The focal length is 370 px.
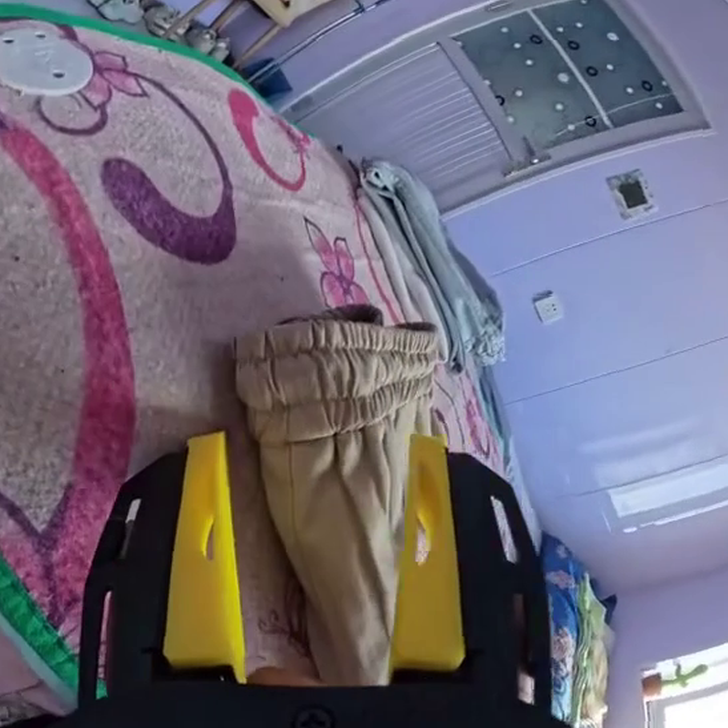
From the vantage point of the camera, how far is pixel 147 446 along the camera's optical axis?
144 millimetres

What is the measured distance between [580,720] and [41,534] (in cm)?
172.7

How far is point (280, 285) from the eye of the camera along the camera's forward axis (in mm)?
293

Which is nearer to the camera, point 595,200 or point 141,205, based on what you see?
point 141,205

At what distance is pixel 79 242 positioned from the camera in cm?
14.0

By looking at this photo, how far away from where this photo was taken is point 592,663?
1.083 meters

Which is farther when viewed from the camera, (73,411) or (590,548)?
(590,548)

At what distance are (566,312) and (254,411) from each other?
1.802 m

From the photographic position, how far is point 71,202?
0.458ft

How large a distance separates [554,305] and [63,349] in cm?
187.3

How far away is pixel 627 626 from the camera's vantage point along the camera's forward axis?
1497 millimetres

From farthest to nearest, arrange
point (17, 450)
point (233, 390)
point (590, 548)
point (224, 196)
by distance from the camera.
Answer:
point (590, 548)
point (224, 196)
point (233, 390)
point (17, 450)

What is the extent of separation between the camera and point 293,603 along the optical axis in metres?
0.178

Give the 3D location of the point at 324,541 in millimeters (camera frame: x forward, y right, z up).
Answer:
(169, -19, -86)

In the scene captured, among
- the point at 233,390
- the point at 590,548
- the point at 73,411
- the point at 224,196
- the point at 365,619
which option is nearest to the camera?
the point at 73,411

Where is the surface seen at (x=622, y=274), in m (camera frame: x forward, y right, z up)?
(1.521, 1.196, 0.457)

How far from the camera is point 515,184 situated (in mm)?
1616

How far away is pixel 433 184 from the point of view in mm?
1738

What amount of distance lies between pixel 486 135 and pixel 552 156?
0.322 meters

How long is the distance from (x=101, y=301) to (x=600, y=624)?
2.277m

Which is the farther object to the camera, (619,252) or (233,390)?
(619,252)

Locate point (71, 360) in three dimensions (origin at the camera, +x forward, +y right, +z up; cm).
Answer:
(12.5, -11.9, 0.7)

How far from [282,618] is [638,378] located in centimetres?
197.5
